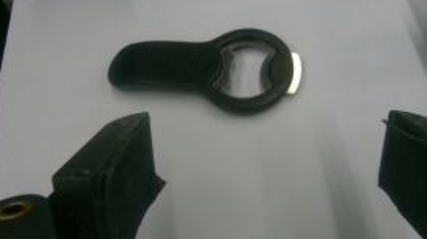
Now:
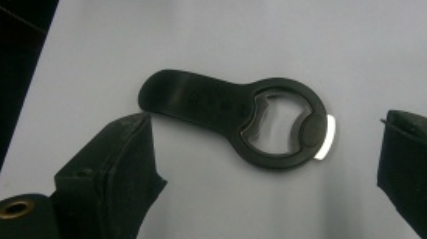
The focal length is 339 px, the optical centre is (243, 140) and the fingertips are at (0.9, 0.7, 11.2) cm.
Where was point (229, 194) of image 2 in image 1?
[211, 144]
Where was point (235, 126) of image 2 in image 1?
[206, 79]
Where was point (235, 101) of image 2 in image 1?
[202, 58]
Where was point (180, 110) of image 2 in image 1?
[151, 77]
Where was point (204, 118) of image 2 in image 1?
[175, 78]
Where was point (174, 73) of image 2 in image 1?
[139, 46]
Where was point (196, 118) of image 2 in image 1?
[167, 80]
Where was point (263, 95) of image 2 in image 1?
[228, 48]
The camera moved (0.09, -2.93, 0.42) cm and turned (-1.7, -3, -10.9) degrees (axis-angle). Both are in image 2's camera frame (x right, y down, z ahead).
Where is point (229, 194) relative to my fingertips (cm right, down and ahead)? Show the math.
Match in image 1: (211, 144)
Lens distortion: small
Corrected for the turn = (211, 144) rotated by (1.7, 3, 10.9) degrees = (229, 130)
Parallax in y = 130 - 194 = -64 px
Pixels from centre = 130 - 140 = -10 px
Depth = (focal length · move down - pixels from centre · move ahead) / parallax = (339 · (-2.93) - (-10) · 0.42) / (-64) = (-993.27 - (-4.2)) / (-64) = -989.07 / (-64) = 15.5 cm
Right of the camera = (x - centre x) · depth / focal length = (229 - 243) · 15.5 / 339 = -0.6 cm
Down from the camera = (y - centre y) · depth / focal length = (194 - 140) · 15.5 / 339 = 2.5 cm
From the fingertips = (right, down, depth) - fingertips = (-0.6, 2.5, 15.5) - (0.9, 0.7, 11.2) = (-1.5, 1.8, 4.3) cm
Would closing now pinch that exact spot? no
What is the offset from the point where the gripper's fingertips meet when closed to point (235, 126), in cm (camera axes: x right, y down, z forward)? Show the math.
Match in image 1: (206, 79)
Lens distortion: small
Corrected for the turn = (206, 79) rotated by (1.7, 3, 10.9) degrees = (237, 65)
Parallax in y = 65 - 126 = -61 px
Pixels from centre = 65 - 140 = -75 px
Depth = (focal length · move down - pixels from centre · move ahead) / parallax = (339 · (-2.93) - (-75) · 0.42) / (-61) = (-993.27 - (-31.5)) / (-61) = -961.77 / (-61) = 15.8 cm
Right of the camera = (x - centre x) · depth / focal length = (235 - 243) · 15.8 / 339 = -0.4 cm
Down from the camera = (y - centre y) · depth / focal length = (126 - 140) · 15.8 / 339 = -0.7 cm
From the fingertips = (right, down, depth) - fingertips = (-0.4, -0.7, 15.8) - (0.9, 0.7, 11.2) = (-1.3, -1.4, 4.6) cm
Would closing now pinch that exact spot? no
